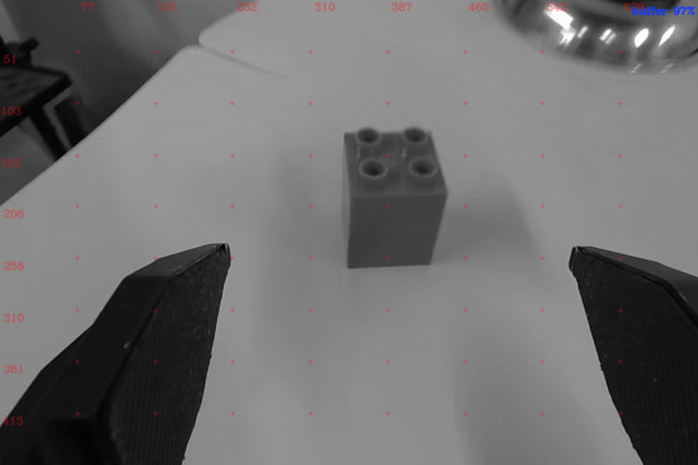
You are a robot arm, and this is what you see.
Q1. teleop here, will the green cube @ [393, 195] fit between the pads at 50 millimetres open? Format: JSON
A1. {"answer": true}

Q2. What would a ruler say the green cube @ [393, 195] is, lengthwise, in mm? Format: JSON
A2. {"answer_mm": 48}

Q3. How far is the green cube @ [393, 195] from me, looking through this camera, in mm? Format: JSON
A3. {"answer_mm": 160}

